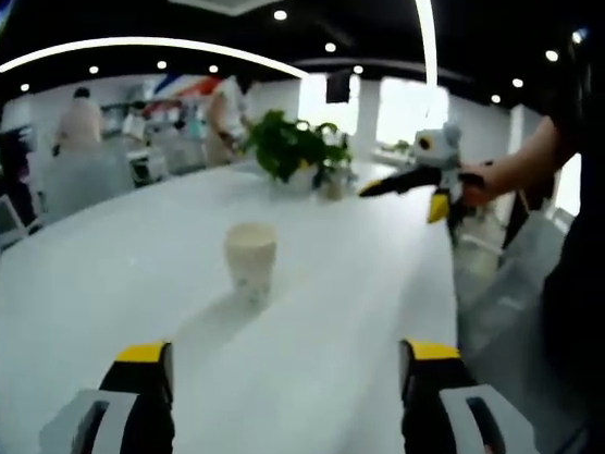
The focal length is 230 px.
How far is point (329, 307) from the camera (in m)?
0.345
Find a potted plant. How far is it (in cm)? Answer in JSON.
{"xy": [289, 148], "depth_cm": 70.9}
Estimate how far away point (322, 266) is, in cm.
44.3
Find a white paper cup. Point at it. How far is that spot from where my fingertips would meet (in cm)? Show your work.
Where the fingertips would meet: pixel (276, 334), depth ≈ 12.4 cm
White paper cup: pixel (250, 243), depth ≈ 28.3 cm
Forward = object depth - fingertip depth = 28.3 - 12.4 = 15.9 cm
Right of the fingertips ≈ -3.4 cm
Down from the fingertips ≈ -5.3 cm
Total distance = sqrt(forward^2 + right^2 + down^2) = sqrt(15.9^2 + (-3.4)^2 + (-5.3)^2) = 17.1 cm
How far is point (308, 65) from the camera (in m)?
4.326
